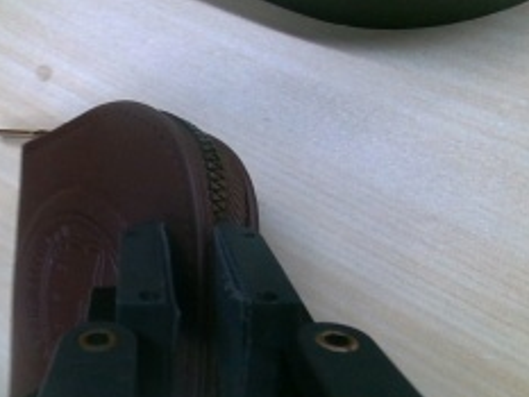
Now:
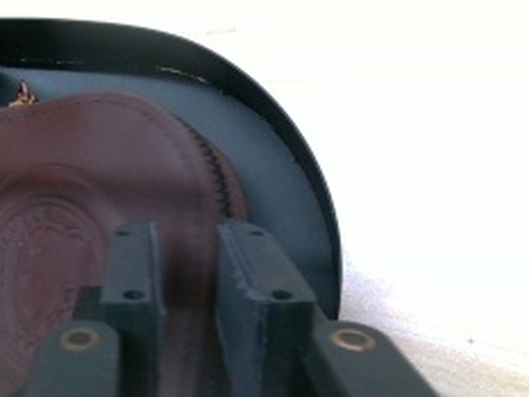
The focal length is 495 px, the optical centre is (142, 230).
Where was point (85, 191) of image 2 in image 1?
moved
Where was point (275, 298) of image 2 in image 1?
on the gripper
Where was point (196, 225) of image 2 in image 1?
moved
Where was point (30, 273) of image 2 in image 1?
moved
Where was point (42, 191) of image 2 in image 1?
moved
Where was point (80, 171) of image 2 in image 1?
moved
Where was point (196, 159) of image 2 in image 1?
moved
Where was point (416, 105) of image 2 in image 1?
out of view
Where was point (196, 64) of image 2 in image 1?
out of view
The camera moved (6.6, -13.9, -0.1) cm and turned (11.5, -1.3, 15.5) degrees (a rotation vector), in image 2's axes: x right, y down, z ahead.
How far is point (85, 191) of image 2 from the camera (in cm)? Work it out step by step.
In image 1: it moved, so can't triangulate
Estimated depth ≈ 13.6 cm
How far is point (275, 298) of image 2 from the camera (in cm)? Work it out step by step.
In image 1: it moves with the camera, so can't triangulate
Estimated depth ≈ 7.6 cm
